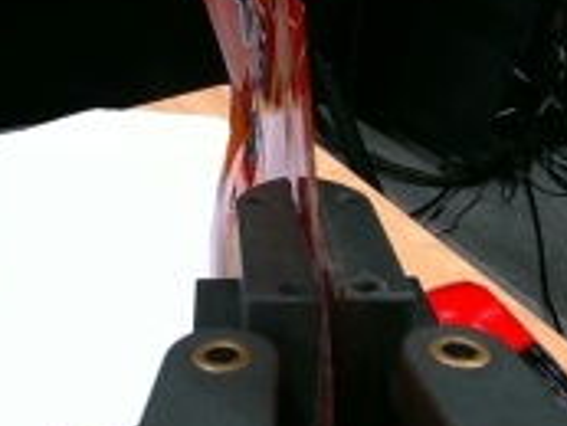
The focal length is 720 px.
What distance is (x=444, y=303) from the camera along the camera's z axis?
0.274 metres

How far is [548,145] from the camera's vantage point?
2008 mm

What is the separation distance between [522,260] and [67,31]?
1.140 meters

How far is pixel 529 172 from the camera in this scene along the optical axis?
1893 mm

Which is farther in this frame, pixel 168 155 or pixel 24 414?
pixel 168 155

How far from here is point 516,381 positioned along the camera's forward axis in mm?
67

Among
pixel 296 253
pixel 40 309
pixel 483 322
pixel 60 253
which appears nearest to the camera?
pixel 296 253

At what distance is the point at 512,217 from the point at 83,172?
4.530ft

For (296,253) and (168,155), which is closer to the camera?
(296,253)

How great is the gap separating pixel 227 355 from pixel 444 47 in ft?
5.711

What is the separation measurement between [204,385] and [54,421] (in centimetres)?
40.0

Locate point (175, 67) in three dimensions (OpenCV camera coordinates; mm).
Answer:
(-263, -352, 1695)

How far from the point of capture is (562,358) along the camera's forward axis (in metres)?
0.545

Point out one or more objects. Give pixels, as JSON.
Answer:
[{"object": "thin bag", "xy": [250, 4]}]

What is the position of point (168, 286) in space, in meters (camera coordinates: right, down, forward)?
(-0.086, 0.054, 0.528)

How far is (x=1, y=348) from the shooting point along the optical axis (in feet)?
1.515

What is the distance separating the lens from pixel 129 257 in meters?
0.546

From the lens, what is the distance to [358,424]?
8.1cm
